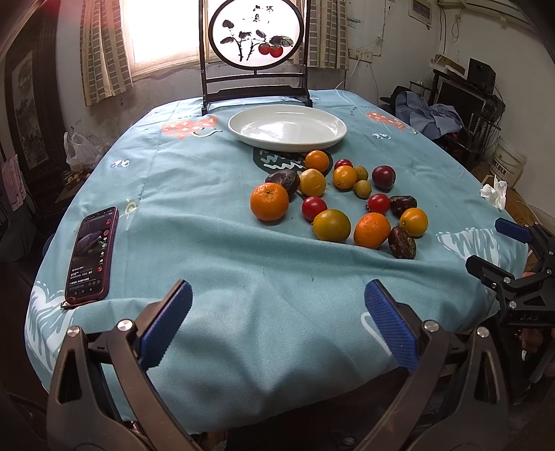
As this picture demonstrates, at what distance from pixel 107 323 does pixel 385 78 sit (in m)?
1.816

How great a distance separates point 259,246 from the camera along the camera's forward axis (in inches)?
8.67

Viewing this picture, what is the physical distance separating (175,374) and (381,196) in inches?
11.82

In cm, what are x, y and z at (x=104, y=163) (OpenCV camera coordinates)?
(-39.6, -13.0, 35.7)

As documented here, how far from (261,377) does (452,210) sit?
370 mm

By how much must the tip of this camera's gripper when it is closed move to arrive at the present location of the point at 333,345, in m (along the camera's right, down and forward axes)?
(0.042, 0.060, 0.008)

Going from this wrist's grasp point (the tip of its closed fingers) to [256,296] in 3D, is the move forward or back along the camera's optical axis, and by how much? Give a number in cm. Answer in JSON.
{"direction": "forward", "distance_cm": 4.2}

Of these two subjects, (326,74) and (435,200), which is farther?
(326,74)

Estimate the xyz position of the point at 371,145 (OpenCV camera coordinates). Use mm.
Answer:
(209, -166, 426)

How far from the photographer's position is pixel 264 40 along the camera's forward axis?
49.9 centimetres

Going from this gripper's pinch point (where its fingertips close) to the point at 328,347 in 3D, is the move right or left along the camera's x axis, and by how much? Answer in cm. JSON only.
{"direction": "right", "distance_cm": 3.8}

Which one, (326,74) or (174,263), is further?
(326,74)

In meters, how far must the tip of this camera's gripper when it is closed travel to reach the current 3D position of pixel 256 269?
0.078

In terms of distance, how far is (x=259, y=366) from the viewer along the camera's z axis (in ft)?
0.422

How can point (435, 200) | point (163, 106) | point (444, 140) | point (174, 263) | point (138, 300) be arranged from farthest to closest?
point (444, 140)
point (163, 106)
point (435, 200)
point (174, 263)
point (138, 300)

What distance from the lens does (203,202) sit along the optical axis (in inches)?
11.12

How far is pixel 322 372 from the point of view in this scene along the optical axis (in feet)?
0.415

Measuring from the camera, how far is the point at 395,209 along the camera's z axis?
25.6 cm

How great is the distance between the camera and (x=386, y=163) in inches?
14.73

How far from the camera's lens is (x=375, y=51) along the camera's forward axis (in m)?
1.035

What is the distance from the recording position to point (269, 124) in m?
0.477

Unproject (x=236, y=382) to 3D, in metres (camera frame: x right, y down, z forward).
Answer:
(-0.031, 0.119, 0.121)

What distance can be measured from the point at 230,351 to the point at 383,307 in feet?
0.376

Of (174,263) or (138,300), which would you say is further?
(174,263)

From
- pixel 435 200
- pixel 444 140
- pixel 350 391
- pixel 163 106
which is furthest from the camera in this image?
pixel 444 140

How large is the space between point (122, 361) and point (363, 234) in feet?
0.714

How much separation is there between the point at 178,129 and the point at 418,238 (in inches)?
21.73
